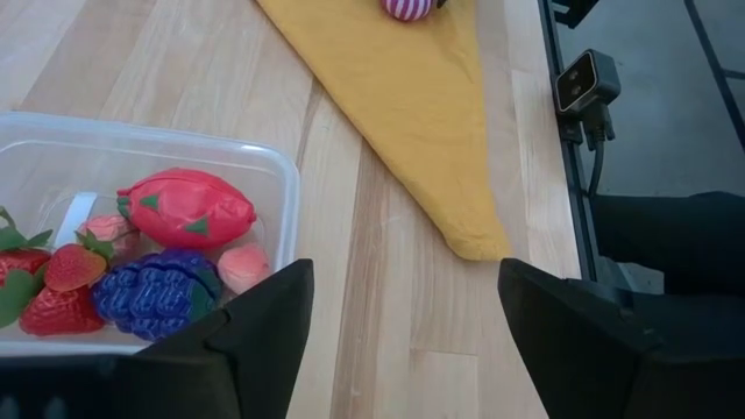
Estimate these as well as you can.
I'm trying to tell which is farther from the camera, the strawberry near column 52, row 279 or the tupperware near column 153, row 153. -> The tupperware.
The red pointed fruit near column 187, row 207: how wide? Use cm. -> 4.4 cm.
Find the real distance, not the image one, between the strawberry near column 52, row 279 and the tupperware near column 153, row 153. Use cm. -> 8.1 cm.
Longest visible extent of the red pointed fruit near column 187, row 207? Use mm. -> 75 mm.
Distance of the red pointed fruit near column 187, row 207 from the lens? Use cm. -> 20.1 cm.
